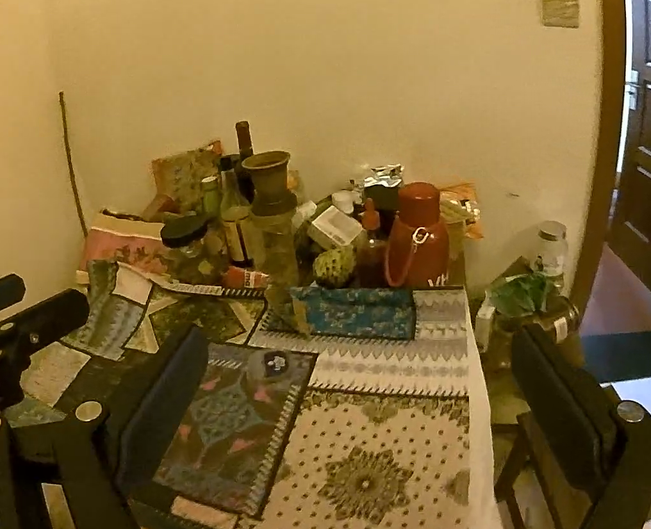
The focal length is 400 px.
Q1. Estimate the distance from the camera to the red flask @ column 419, row 238. In meters, please.
A1. 0.571 m.

Q2. Estimate the distance from the camera to the small dark round packet @ column 275, row 363. In meters, please.
A2. 0.577 m.

Q3. Estimate the distance from the camera to the patchwork cloth @ column 368, row 478. In meters, please.
A3. 0.400 m.

Q4. Estimate the distance from the camera to the point at column 90, row 235. In meters, please.
A4. 0.795 m.

Q5. Estimate the distance from the camera to the point at column 520, row 109. In meters, please.
A5. 0.720 m.

